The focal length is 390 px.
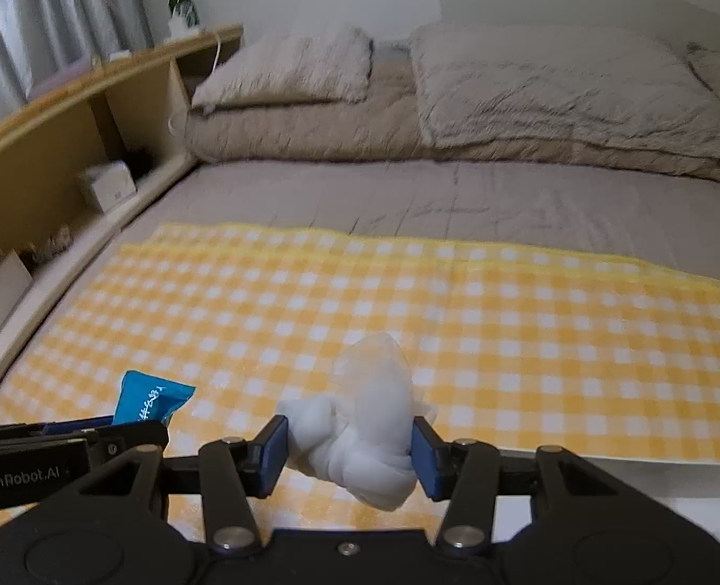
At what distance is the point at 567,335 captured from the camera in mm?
339

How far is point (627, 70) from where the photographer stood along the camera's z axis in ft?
1.862

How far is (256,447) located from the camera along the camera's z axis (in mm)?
101

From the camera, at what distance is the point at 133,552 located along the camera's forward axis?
0.042 meters

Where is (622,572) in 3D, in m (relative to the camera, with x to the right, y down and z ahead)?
(0.039, 0.040, 0.037)

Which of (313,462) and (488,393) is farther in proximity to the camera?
(488,393)

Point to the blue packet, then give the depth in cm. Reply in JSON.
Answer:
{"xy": [149, 399], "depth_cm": 17.4}

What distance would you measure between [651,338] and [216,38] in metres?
1.071

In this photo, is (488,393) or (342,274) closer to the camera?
(488,393)

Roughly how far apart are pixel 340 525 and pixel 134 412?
0.166 m

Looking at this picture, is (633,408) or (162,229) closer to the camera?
(633,408)

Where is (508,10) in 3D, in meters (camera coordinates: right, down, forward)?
(0.369, -0.714, 0.743)

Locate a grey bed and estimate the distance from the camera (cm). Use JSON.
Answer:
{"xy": [423, 193], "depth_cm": 59.0}

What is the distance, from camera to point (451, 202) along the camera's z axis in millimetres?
556

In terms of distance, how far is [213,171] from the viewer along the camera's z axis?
0.775 m

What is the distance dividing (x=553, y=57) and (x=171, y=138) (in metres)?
0.852

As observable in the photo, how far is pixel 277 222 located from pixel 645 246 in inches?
20.56

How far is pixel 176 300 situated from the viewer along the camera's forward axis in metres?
0.458

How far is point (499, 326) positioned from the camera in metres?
0.363
